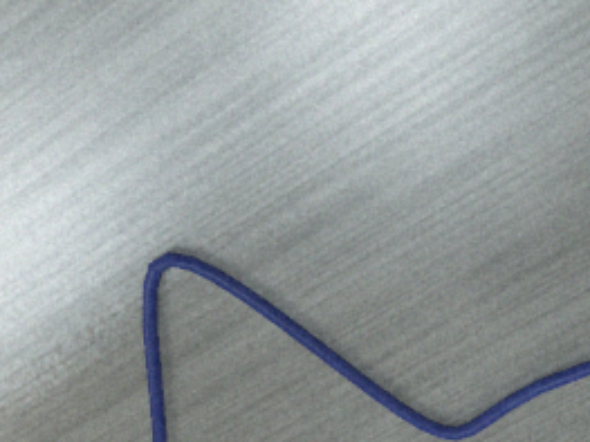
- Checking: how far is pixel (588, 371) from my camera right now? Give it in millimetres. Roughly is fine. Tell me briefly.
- It's 187 millimetres away.
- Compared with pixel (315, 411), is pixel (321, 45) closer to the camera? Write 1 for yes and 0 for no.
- 1
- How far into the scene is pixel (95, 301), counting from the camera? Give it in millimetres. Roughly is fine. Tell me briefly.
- 198 millimetres or so.
